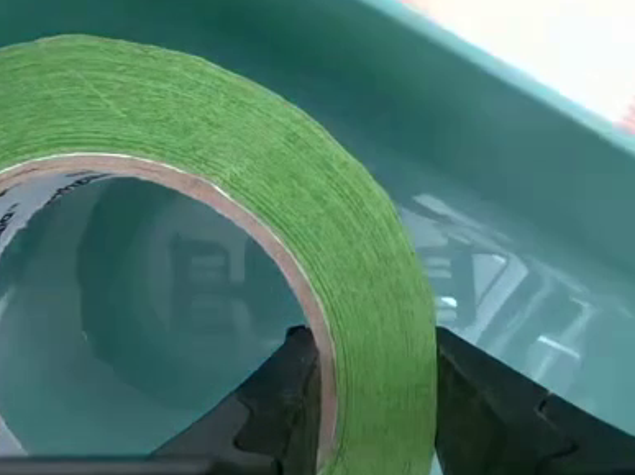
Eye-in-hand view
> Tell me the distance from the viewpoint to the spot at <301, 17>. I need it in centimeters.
approximately 10.9 cm
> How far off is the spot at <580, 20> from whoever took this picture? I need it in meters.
approximately 0.162 m
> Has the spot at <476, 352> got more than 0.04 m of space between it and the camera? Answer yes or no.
yes
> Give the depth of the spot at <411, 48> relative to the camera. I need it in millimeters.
approximately 98 mm
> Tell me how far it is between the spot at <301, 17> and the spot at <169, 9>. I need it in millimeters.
approximately 45 mm
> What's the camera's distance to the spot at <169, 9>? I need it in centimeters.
approximately 13.5 cm
